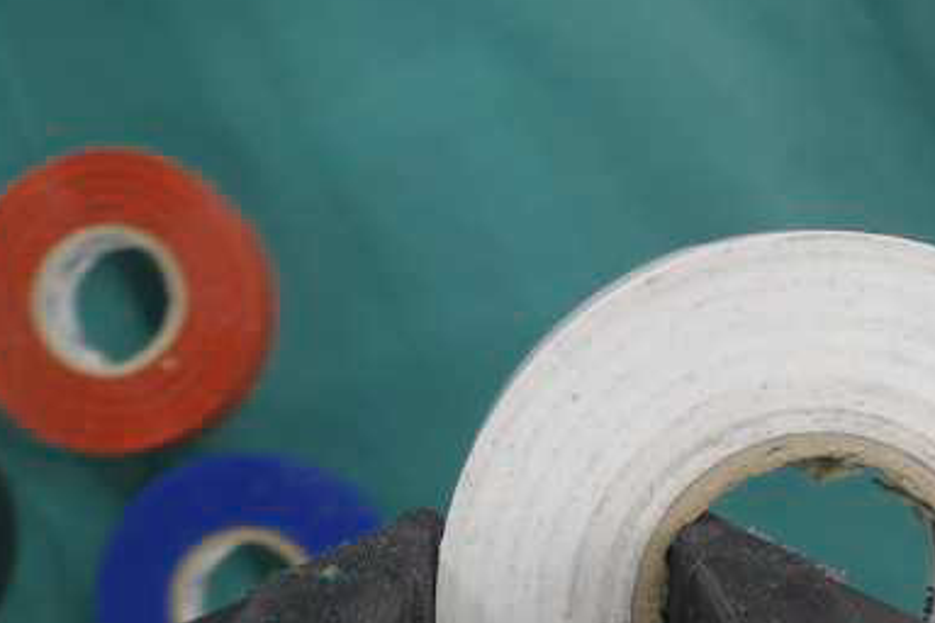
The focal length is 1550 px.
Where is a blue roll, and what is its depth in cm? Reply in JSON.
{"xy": [220, 504], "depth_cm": 38.1}
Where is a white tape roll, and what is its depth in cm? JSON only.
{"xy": [738, 358], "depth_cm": 14.4}
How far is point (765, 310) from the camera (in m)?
0.143
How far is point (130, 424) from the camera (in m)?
0.382
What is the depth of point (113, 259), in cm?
39.9
